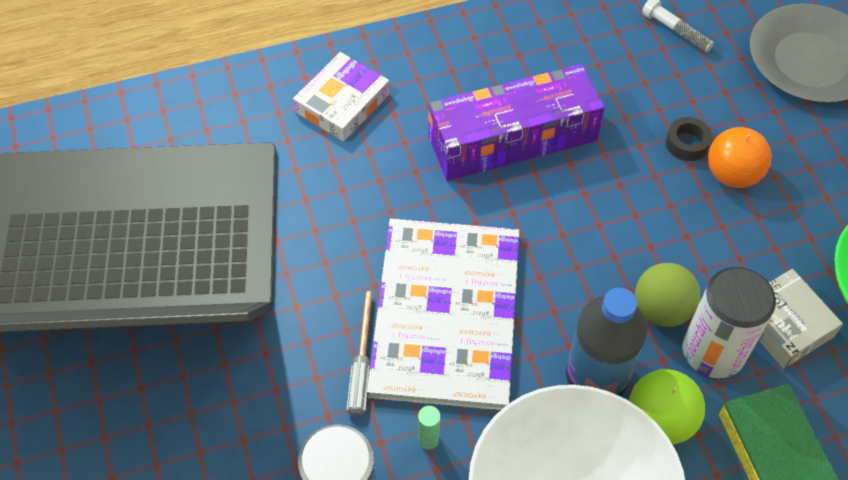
For this photo, is the can @ (728, 322) or the bolt @ (676, 24) closer to the camera?
Answer: Between the can @ (728, 322) and the bolt @ (676, 24), the one more in the foreground is the can.
which one is more distant point (473, 166) or the cylinder @ (429, 427)
Answer: In terms of distance to the camera, between point (473, 166) and the cylinder @ (429, 427) the larger belongs to point (473, 166).
I'd like the distance from the camera to the box @ (514, 122).
Answer: The estimated depth of the box @ (514, 122) from the camera is 124 cm.
I'd like the distance from the camera to point (406, 82).
Answer: Point (406, 82) lies at roughly 135 cm from the camera.
Tell me if point (57, 275) is beyond 60 cm from the camera. (Y/N)
Answer: Y
